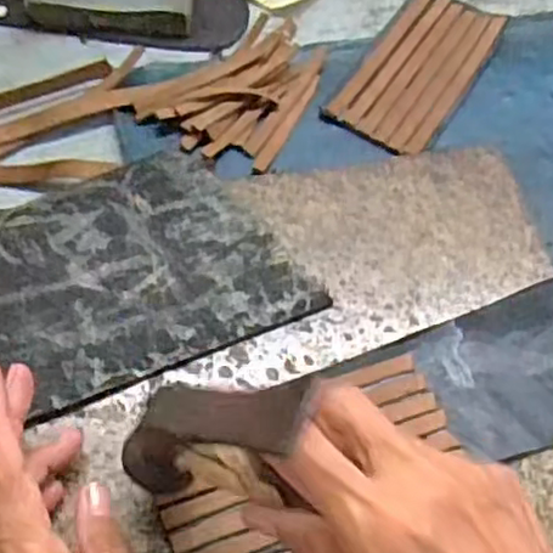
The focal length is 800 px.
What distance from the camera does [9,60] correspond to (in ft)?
1.717

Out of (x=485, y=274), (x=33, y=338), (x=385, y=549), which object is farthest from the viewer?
(x=485, y=274)

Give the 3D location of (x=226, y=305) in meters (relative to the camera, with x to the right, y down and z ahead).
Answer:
(-0.025, 0.015, 0.399)

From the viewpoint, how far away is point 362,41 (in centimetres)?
53.4

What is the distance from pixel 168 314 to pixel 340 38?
25.1cm

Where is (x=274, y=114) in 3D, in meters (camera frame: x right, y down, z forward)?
(-0.002, -0.098, 0.499)

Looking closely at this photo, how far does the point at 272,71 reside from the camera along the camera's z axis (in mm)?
511

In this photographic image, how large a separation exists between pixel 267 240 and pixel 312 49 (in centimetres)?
16.2

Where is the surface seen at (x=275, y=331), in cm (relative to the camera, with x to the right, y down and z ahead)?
(-0.1, 2.7, 39.7)

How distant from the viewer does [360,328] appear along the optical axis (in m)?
0.401

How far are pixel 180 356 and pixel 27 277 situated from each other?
3.48 inches

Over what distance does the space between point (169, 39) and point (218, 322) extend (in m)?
0.225

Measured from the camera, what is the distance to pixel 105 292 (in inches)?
15.68

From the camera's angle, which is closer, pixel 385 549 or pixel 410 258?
pixel 385 549

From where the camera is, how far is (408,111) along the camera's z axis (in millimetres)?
508

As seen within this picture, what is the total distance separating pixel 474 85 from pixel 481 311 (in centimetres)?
18.1

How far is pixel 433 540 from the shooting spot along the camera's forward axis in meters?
0.242

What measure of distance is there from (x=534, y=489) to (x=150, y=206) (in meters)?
0.238

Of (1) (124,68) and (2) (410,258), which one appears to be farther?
(1) (124,68)

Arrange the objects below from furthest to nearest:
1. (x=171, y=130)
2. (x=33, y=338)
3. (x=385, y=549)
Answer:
(x=171, y=130) > (x=33, y=338) > (x=385, y=549)

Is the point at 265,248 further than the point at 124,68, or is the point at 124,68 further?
the point at 124,68

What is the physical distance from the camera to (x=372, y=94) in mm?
513

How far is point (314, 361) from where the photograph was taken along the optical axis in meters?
0.390
